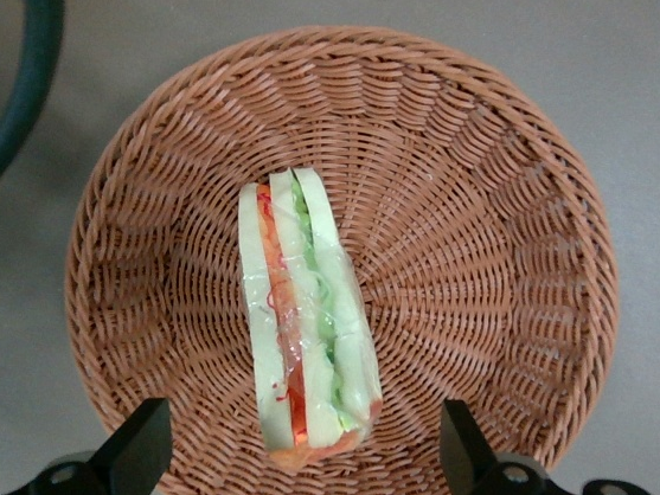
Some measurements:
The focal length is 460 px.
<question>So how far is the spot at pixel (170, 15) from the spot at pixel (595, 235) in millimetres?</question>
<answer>270 millimetres</answer>
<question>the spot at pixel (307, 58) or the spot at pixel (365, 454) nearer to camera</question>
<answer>The spot at pixel (307, 58)</answer>
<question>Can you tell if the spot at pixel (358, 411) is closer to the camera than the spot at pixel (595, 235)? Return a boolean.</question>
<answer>True</answer>
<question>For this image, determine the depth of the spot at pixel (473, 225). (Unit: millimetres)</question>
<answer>271 millimetres</answer>
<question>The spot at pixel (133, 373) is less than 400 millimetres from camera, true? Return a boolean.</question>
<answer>True</answer>
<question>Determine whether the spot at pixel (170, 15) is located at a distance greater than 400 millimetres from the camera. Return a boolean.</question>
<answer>False</answer>
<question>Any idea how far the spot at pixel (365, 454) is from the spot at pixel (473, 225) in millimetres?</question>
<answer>163 millimetres</answer>
